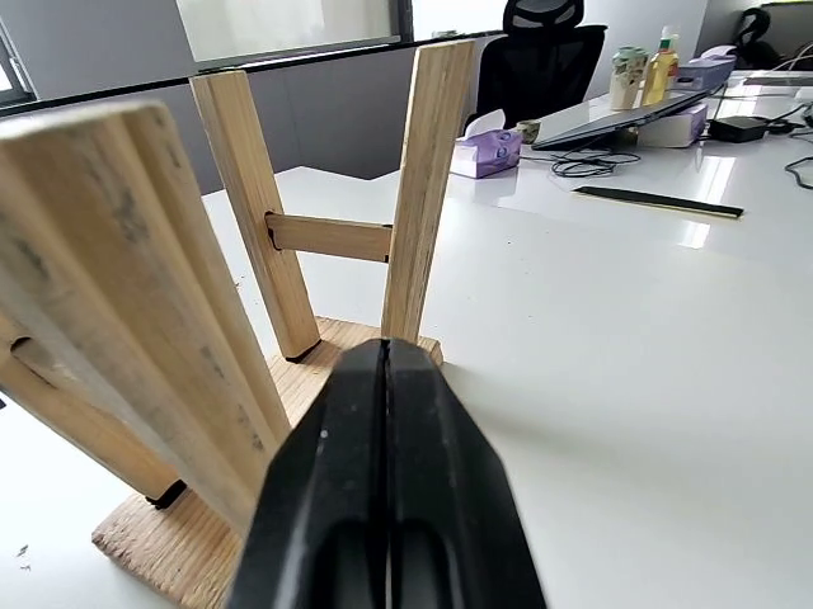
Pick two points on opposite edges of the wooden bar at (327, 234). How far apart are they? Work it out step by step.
True size ≈ 2.2 cm
Endpoints: (325, 254), (329, 219)
Size in the image = √((329 − 325)² + (254 − 219)²) = 35 px
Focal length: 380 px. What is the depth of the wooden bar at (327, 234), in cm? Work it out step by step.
Depth = focal length × true size / size in the image = 380 × 2.2 / 35 = 23.9 cm
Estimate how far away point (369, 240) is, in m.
0.23
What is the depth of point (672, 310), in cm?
35.9
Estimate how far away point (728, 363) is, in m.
0.30
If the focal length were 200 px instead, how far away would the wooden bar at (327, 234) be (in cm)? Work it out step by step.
Depth = focal length × true size / size in the image = 200 × 2.2 / 35 = 12.6 cm
